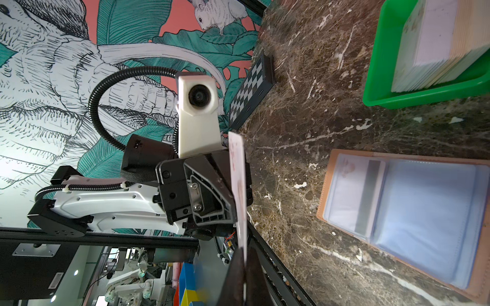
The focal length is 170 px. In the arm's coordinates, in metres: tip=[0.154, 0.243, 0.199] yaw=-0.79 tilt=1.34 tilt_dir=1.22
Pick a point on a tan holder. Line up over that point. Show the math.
Tan holder: pixel (429, 217)
Where the gripper would land: (407, 269)
Offset right in the picture ≈ 0.040 m
Offset up in the picture ≈ 0.036 m
Picture right, in the arm's axes = (cos(yaw), sin(yaw)) = (cos(-0.79), sin(-0.79)) = (0.704, -0.710)
Picture up, in the arm's axes = (-sin(yaw), cos(yaw)) = (0.710, 0.704)
Move = offset right * picture right + offset up * picture up = 0.040 * (0.704, -0.710) + 0.036 * (0.710, 0.704) = (0.054, -0.003) m
Goal = tip + move = (0.154, 0.243) + (0.054, -0.003) = (0.208, 0.240) m
Distance to move = sqrt(0.054^2 + (-0.003)^2) = 0.054 m
Lined up to begin with (within 0.02 m)? 0.054 >= 0.02, so no
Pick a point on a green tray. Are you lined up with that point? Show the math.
Green tray: pixel (379, 66)
Where the gripper would land: (407, 269)
Offset right in the picture ≈ 0.080 m, after correcting for the viewing angle (in raw pixels, the point is left of the landing spot)
Offset up in the picture ≈ 0.192 m
Picture right, in the arm's axes = (cos(yaw), sin(yaw)) = (cos(-0.79), sin(-0.79)) = (0.704, -0.710)
Picture up, in the arm's axes = (-sin(yaw), cos(yaw)) = (0.710, 0.704)
Move = offset right * picture right + offset up * picture up = 0.080 * (0.704, -0.710) + 0.192 * (0.710, 0.704) = (0.193, 0.078) m
Goal = tip + move = (0.154, 0.243) + (0.193, 0.078) = (0.347, 0.321) m
Distance to move = sqrt(0.193^2 + 0.078^2) = 0.208 m
Lined up (within 0.02 m)? 0.208 >= 0.02, so no
